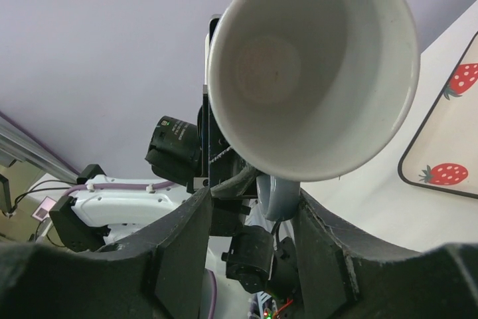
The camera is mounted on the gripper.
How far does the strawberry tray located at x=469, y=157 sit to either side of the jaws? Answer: right 30.0 cm
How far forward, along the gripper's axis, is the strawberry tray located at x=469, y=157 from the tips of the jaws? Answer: 17.0 cm
